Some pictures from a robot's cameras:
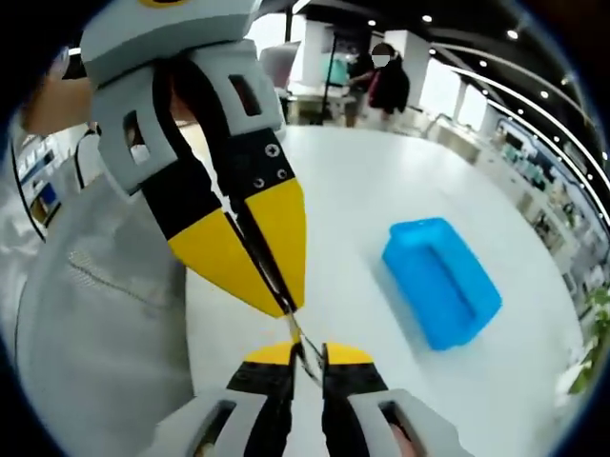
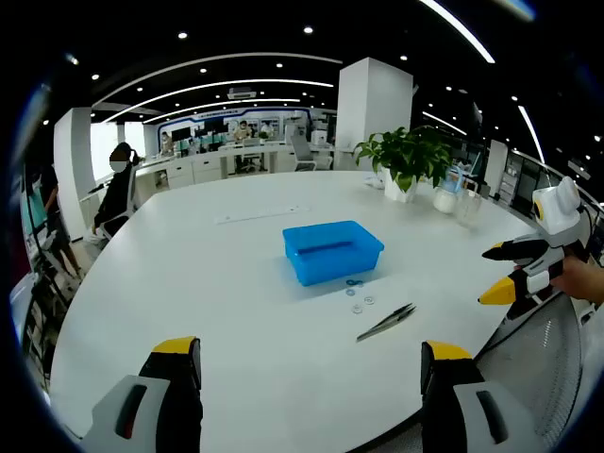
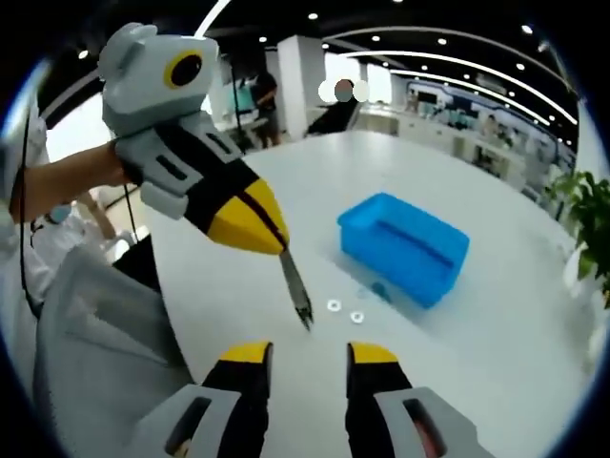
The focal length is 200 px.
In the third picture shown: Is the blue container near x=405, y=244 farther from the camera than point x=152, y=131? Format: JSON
{"value": true}
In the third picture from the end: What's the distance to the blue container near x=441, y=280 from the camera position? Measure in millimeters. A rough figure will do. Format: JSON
{"value_mm": 244}
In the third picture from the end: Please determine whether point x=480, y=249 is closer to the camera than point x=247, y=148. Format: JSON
{"value": false}
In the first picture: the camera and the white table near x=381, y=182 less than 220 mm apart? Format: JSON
{"value": false}
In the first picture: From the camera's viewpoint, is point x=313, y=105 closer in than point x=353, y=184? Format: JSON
{"value": false}
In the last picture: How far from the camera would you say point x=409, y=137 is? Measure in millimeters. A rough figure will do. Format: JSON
{"value_mm": 2088}
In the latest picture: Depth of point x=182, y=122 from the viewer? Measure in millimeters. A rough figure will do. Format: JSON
{"value_mm": 105}
